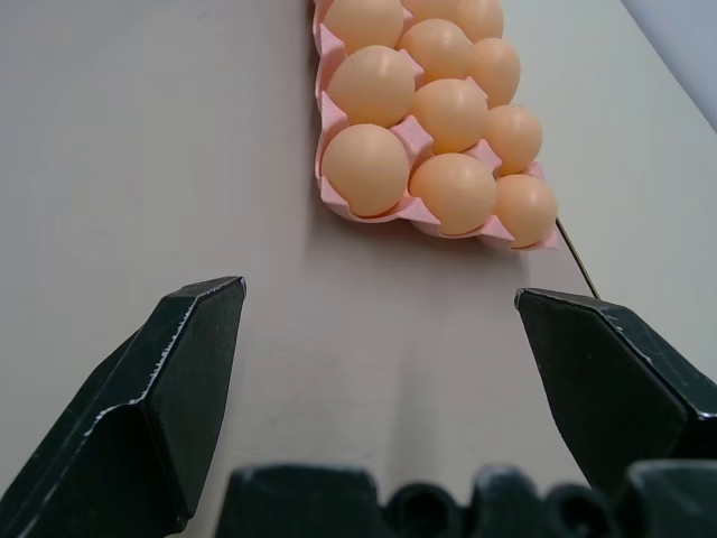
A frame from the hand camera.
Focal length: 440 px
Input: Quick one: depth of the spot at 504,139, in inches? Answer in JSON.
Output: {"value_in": 9.2}
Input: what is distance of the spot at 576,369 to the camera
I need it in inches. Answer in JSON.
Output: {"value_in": 3.1}
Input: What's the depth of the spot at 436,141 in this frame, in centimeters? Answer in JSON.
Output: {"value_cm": 22.0}
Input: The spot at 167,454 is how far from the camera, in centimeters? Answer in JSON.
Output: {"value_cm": 6.1}
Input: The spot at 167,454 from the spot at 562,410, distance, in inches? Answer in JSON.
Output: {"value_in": 2.8}
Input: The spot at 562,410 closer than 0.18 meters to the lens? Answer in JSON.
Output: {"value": true}
